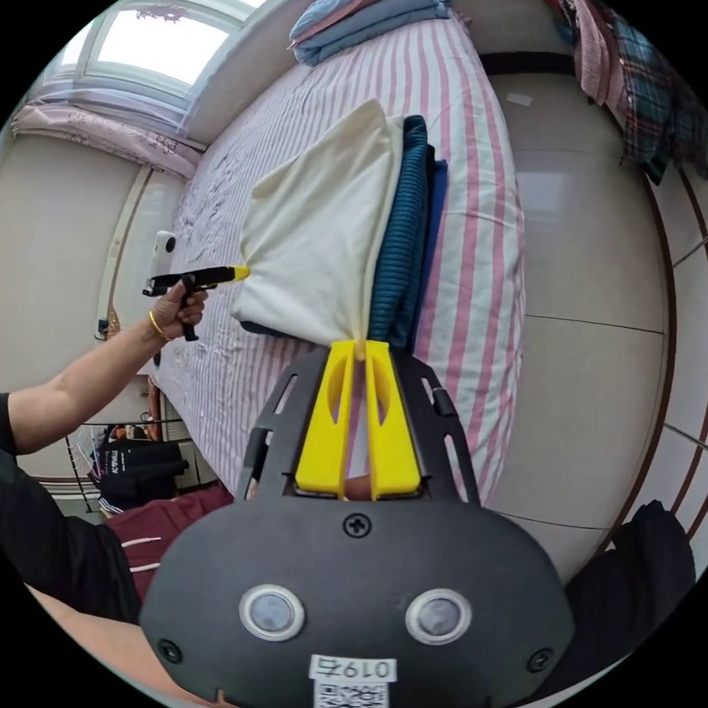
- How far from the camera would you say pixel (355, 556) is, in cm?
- 4 cm
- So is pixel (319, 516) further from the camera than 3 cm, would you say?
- yes
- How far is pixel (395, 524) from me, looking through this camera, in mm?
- 46 mm
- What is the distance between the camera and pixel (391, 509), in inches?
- 2 in
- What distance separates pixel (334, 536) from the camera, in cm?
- 4 cm
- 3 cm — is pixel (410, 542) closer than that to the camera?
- no
